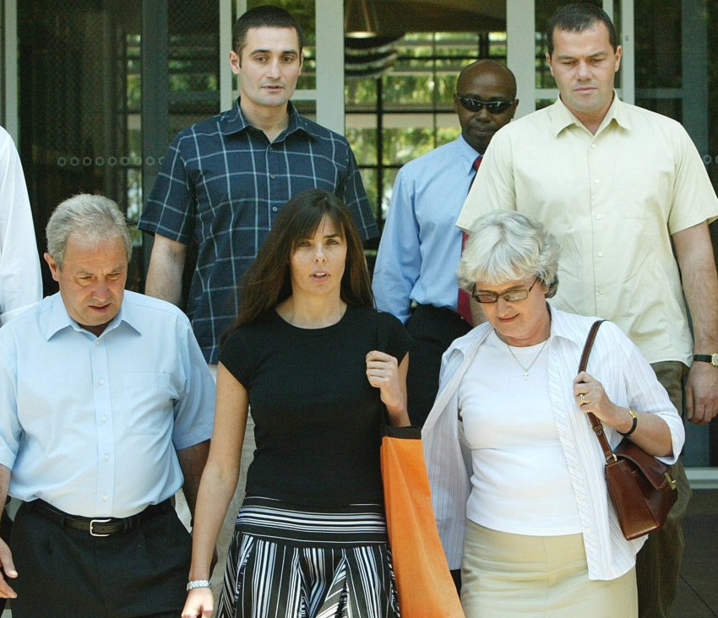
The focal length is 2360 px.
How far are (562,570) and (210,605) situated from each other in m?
0.97

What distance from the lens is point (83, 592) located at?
598cm

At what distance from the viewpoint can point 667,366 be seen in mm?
7318

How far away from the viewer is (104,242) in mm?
6078

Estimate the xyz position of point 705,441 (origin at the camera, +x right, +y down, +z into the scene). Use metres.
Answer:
(2.04, 0.78, 13.85)

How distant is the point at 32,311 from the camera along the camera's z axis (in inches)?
247

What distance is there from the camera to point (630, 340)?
22.3 feet

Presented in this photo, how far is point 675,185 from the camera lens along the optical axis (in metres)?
7.35

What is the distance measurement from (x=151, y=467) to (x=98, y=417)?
0.66ft

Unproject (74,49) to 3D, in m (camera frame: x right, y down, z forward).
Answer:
(-1.52, -1.39, 12.60)

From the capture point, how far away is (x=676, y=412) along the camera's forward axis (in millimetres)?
6610

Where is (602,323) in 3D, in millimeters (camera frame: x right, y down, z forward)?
(681, 41, 6595)

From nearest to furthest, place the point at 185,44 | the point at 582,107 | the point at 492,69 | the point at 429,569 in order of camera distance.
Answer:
1. the point at 429,569
2. the point at 582,107
3. the point at 492,69
4. the point at 185,44

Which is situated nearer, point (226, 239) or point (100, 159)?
point (226, 239)

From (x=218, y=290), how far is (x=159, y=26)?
206 inches

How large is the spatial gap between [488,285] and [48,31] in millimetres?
6793

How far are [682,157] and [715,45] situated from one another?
6051 millimetres

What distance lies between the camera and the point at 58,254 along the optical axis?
614 cm

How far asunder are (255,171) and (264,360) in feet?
5.37

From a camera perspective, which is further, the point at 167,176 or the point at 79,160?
the point at 79,160

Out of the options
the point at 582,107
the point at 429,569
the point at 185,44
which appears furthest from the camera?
the point at 185,44

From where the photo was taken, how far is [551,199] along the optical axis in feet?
23.8
